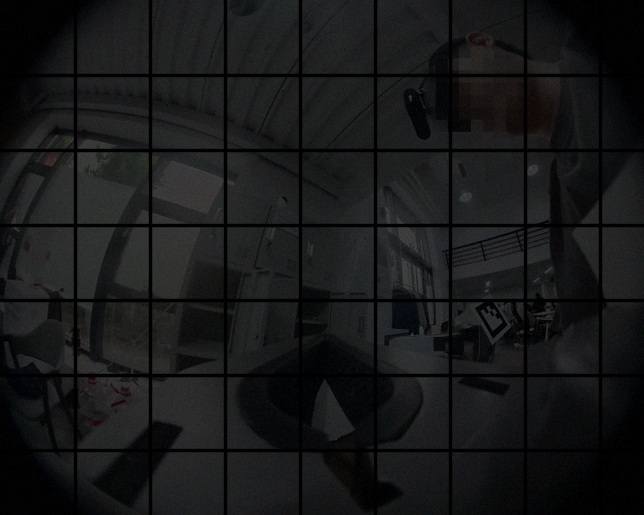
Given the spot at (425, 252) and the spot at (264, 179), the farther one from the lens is the spot at (425, 252).
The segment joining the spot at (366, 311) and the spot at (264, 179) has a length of 154 centimeters.
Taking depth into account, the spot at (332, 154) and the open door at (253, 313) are 181 centimeters apart.
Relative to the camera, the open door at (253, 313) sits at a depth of 60 centimeters.
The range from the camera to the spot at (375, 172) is 156 centimeters.
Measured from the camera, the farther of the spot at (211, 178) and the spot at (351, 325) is the spot at (211, 178).
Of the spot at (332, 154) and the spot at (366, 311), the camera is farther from the spot at (332, 154).
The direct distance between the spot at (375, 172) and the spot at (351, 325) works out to 162 centimeters.
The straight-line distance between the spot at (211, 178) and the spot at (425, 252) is 585 centimeters.
